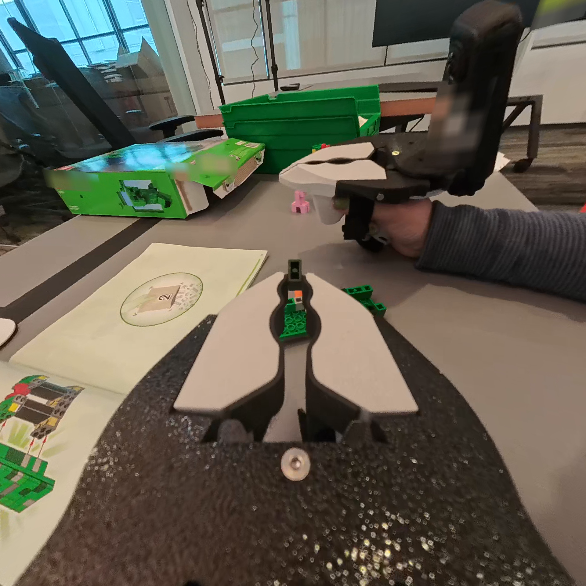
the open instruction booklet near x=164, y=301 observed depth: 10.2 inches
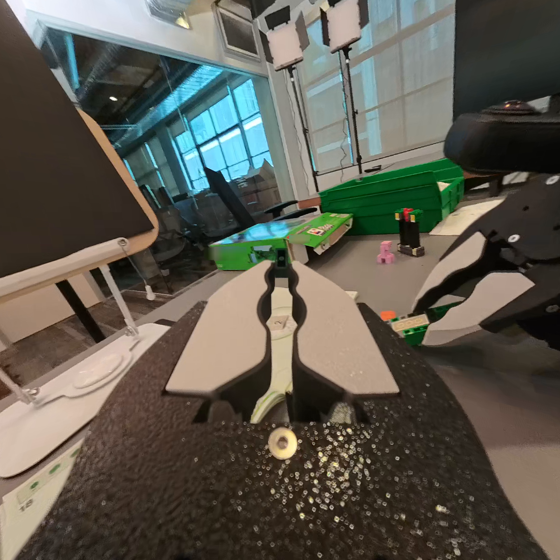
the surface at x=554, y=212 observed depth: 5.8 inches
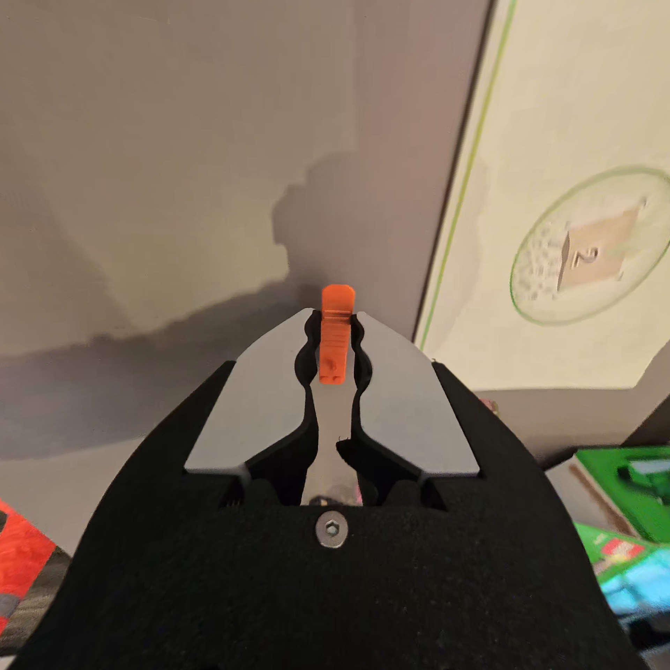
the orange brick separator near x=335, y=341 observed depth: 5.8 inches
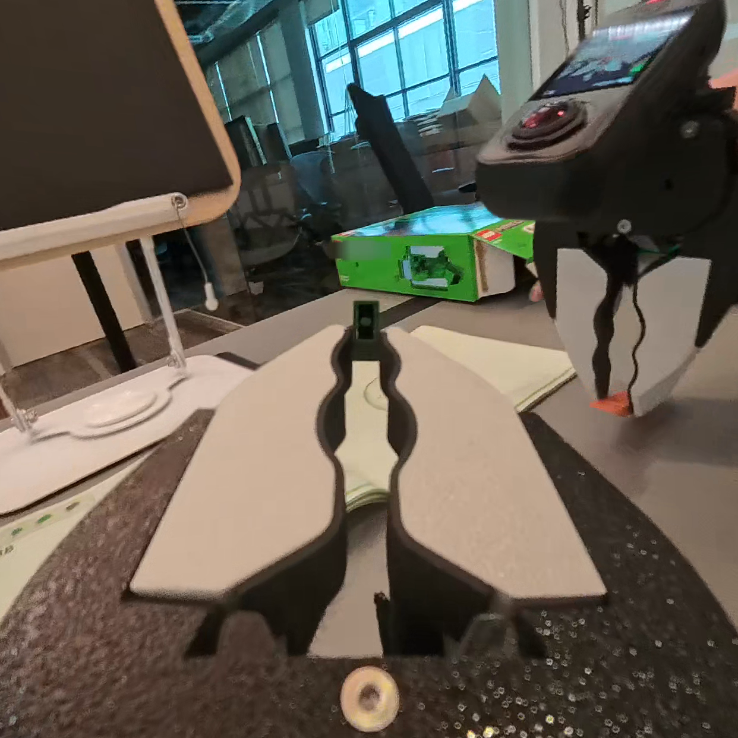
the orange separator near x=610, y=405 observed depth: 10.3 inches
